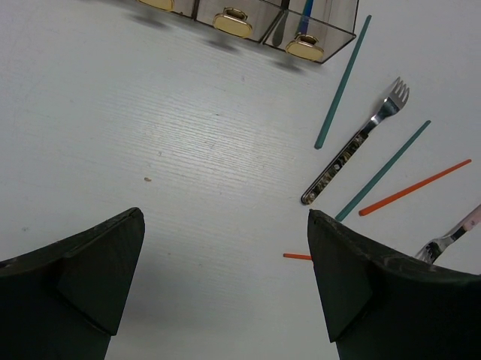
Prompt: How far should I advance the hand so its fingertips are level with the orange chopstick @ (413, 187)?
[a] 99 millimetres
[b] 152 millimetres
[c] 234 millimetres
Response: [b] 152 millimetres

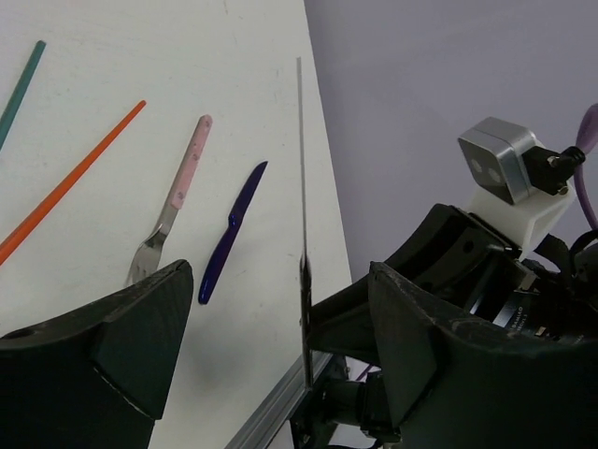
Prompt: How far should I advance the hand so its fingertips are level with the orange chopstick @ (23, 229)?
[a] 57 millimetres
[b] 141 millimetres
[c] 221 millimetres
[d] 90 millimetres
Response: [a] 57 millimetres

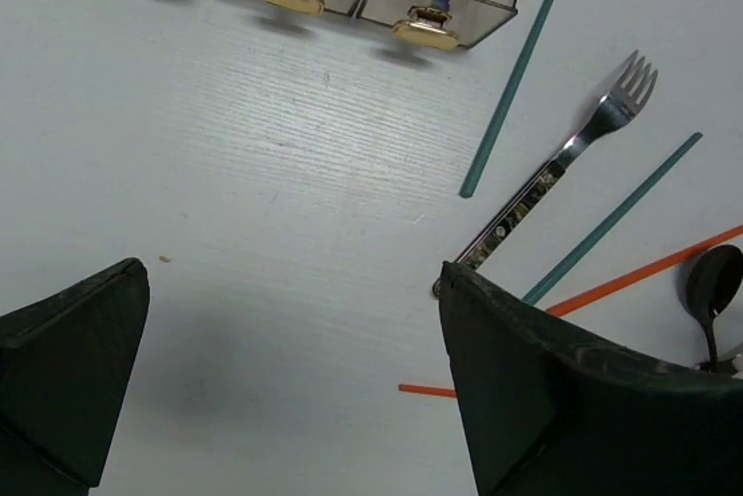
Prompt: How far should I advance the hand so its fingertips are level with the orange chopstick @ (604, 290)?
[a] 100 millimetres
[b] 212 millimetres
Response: [a] 100 millimetres

